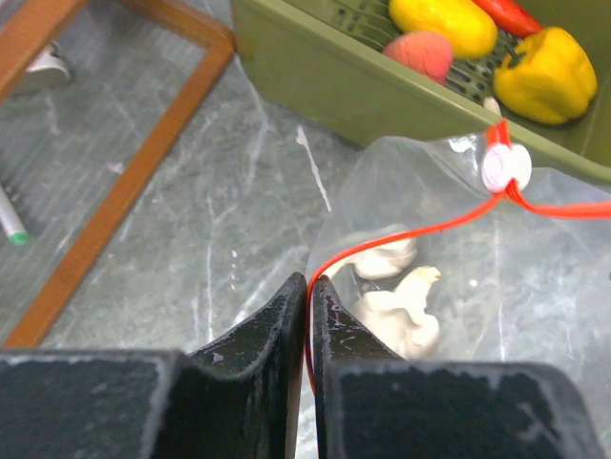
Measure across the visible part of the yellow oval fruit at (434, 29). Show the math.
Actual size ≈ 9.7 cm
Opposite edges: (400, 29), (496, 29)
Size in pixels = 496 − 400 = 96 px
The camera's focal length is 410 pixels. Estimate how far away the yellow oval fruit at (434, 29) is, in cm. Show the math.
Depth = focal length × actual size / size in pixels = 410 × 9.7 / 96 = 41.4 cm
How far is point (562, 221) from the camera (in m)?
0.45
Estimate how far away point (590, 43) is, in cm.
44.2
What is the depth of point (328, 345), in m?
0.08
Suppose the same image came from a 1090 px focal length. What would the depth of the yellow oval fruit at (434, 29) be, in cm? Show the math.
Depth = focal length × actual size / size in pixels = 1090 × 9.7 / 96 = 110.1 cm
